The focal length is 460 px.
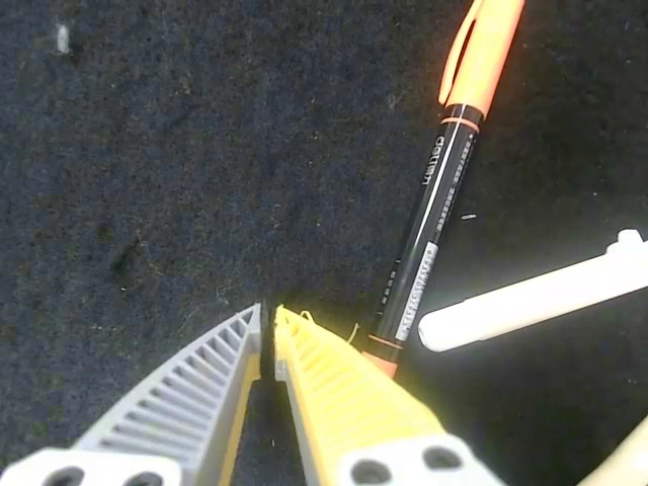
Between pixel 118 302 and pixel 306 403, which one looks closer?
pixel 306 403

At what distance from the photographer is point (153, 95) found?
144mm

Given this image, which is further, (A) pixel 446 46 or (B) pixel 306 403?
(A) pixel 446 46

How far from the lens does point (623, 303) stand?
0.464ft

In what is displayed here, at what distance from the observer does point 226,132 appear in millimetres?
143

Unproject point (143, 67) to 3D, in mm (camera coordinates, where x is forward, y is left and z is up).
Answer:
(145, 53, 53)

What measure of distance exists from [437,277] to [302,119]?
64 mm

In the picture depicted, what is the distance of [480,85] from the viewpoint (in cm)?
13.4

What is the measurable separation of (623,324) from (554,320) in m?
0.021

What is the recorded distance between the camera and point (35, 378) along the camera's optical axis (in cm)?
13.6

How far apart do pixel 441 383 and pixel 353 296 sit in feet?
0.121

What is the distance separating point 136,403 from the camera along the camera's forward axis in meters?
0.091

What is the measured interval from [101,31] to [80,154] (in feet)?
0.131

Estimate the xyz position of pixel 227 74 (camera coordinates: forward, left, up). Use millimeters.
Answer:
(145, 27, 51)

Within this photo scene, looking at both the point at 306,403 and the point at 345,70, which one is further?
the point at 345,70

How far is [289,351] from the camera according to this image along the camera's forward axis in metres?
0.116

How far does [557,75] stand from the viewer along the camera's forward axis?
148 mm

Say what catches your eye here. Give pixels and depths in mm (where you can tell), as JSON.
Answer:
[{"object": "white marker", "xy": [537, 300]}, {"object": "orange-and-black pen", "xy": [435, 212], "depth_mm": 133}]
